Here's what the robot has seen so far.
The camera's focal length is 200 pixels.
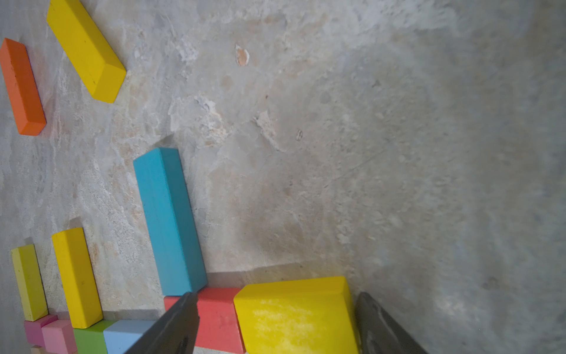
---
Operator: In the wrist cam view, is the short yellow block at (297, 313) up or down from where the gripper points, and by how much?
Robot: down: 0.004 m
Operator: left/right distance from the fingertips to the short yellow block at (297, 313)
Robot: right: 0.010 m
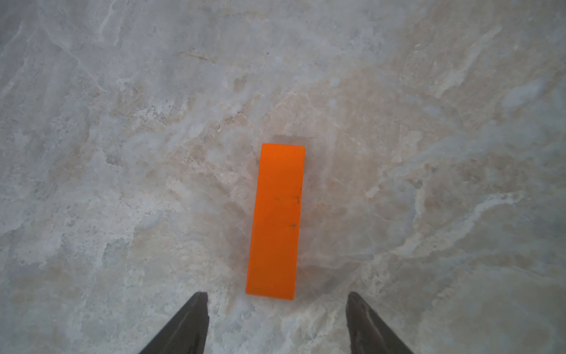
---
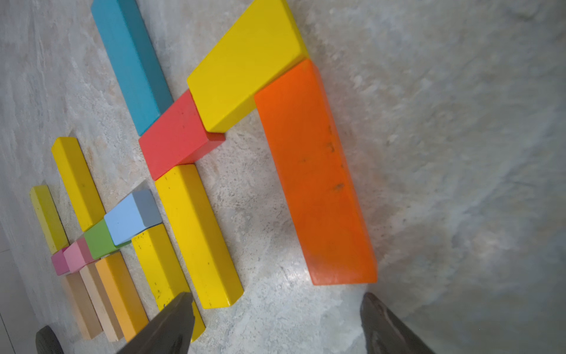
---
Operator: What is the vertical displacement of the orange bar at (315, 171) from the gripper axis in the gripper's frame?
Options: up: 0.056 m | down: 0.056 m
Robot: up: 0.056 m
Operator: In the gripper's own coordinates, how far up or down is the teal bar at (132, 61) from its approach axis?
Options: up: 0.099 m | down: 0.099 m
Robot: up: 0.099 m
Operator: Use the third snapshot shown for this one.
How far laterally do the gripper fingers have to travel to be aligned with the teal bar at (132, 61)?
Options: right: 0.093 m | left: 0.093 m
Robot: left: 0.093 m
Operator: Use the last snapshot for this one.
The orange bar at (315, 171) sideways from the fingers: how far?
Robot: right: 0.017 m
